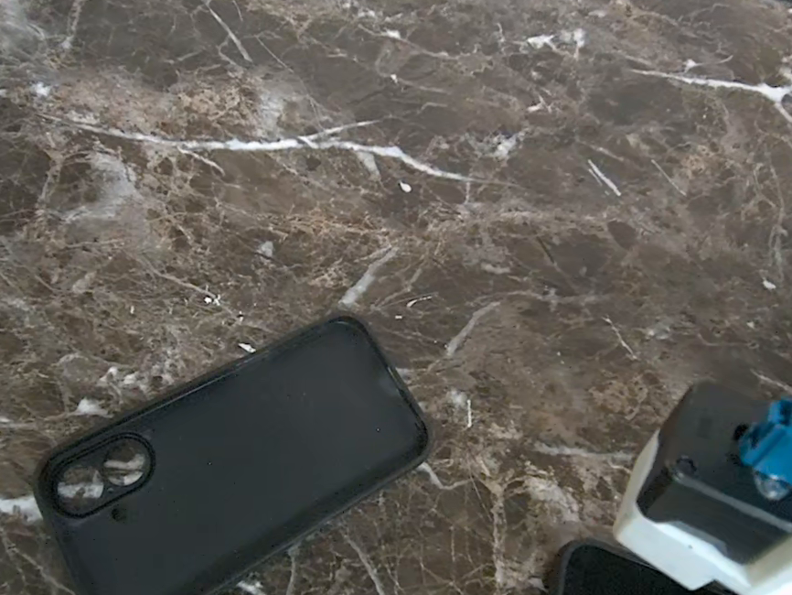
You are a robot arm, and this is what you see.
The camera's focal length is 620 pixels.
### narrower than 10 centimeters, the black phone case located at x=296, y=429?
yes

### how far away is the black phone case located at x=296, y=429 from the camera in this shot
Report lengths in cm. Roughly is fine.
26 centimeters

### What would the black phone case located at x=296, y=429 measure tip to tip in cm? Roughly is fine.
15 centimeters

